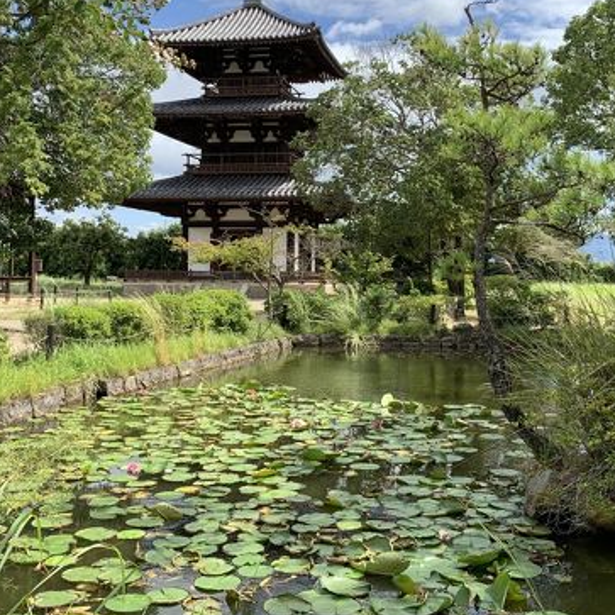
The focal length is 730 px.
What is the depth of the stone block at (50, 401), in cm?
727.7
